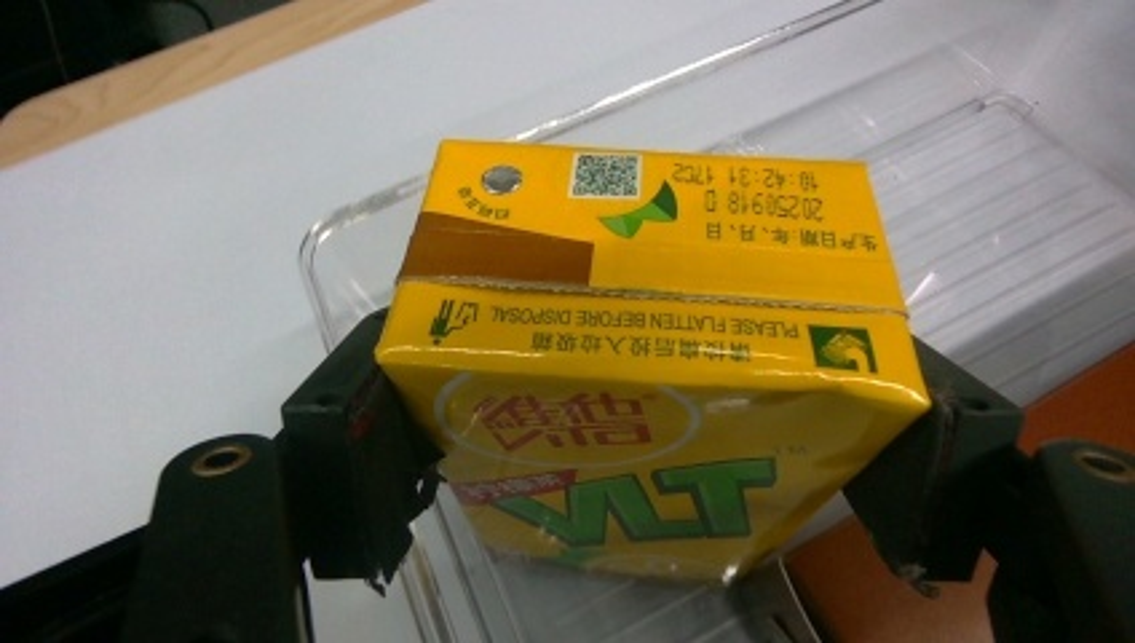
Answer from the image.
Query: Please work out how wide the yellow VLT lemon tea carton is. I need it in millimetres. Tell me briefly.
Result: roughly 67 mm
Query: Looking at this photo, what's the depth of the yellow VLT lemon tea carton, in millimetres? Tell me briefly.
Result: I'd estimate 72 mm.
